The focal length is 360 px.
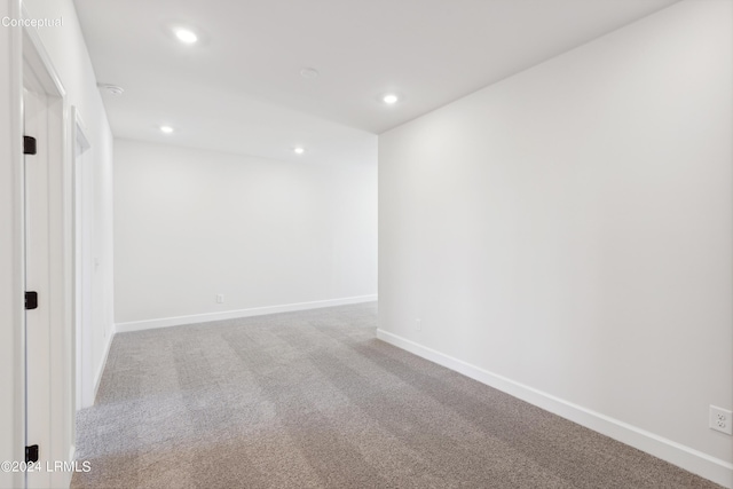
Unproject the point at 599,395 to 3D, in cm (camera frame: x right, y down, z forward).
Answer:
(157, 102, 243)

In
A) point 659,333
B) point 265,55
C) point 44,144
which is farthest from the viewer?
point 265,55

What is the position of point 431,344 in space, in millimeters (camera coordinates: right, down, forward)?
(694, 1068, 3863)

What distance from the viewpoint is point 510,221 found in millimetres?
3021

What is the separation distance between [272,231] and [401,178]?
9.48 ft

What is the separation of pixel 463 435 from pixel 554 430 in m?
0.65

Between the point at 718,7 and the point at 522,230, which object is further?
the point at 522,230

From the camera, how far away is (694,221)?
2020 millimetres

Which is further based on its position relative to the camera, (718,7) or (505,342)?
(505,342)

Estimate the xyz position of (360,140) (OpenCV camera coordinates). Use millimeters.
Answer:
(-87, -1443, 4988)

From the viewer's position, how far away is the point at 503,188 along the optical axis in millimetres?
3078

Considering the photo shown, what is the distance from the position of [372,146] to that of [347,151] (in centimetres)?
53

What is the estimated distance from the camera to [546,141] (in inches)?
108

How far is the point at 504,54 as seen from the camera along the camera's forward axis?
262 cm

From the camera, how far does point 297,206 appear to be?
6.47m

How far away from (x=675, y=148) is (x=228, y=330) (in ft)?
16.7

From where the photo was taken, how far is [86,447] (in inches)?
88.7

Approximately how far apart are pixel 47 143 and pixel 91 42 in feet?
3.92

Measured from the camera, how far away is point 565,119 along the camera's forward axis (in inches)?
103

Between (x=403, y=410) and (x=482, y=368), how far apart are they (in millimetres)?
953

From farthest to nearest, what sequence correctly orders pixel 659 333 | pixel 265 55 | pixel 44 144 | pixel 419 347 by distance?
pixel 419 347 → pixel 265 55 → pixel 659 333 → pixel 44 144

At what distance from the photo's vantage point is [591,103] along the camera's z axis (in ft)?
8.07

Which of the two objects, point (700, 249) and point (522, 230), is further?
point (522, 230)
